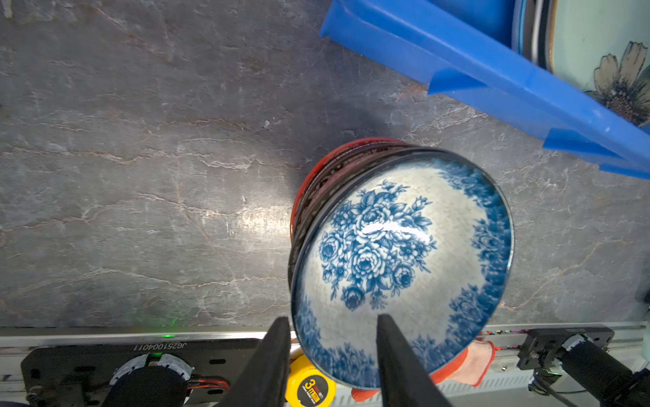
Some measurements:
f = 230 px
**Question:** The blue bowl at column 397, row 254 sideways from the fingers: how far? Answer in a sentence.
**Answer:** I need to move sideways to line up with the blue bowl at column 397, row 254, and the move is 0.047 m to the right.

**Question:** How far forward of the tool tip is the blue bowl at column 397, row 254, along the tool axis? Answer in a sentence.
**Answer:** Ignoring sideways offset, the blue bowl at column 397, row 254 is ahead of the fingertips along the gripper's axis by 0.060 m.

